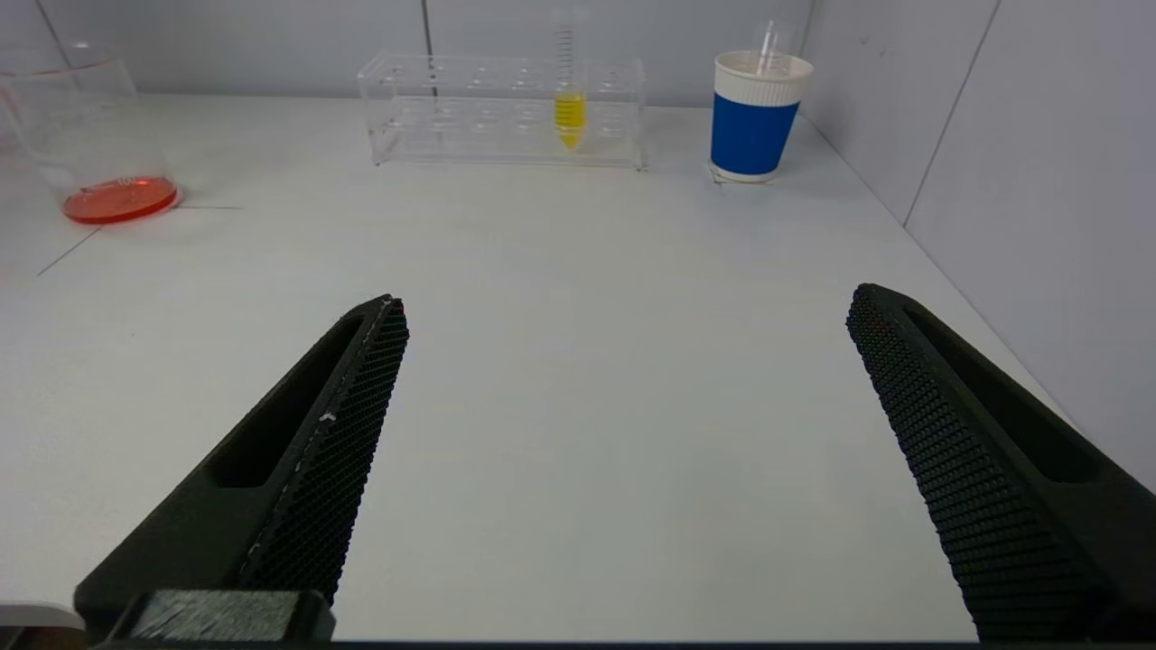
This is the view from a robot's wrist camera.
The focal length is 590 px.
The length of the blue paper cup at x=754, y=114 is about 9 centimeters.
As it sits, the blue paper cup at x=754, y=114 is 9 centimeters tall.
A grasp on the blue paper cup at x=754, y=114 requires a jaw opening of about 6 centimeters.
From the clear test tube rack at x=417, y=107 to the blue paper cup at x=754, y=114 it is 32 centimeters.
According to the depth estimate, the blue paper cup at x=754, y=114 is 46 centimeters from the camera.
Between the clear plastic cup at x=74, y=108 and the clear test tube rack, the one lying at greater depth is the clear test tube rack.
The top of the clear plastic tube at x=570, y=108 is 8 centimeters above the table.
